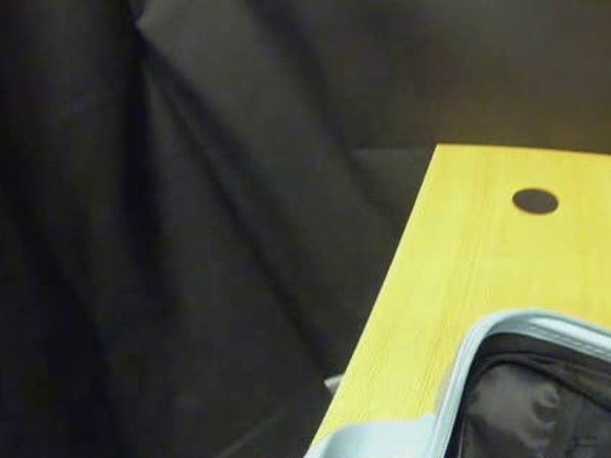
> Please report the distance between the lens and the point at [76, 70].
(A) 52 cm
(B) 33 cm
(A) 52 cm
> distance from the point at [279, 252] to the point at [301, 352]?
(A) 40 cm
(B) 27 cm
(B) 27 cm
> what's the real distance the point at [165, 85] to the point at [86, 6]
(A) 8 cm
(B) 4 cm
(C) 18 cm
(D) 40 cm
(C) 18 cm
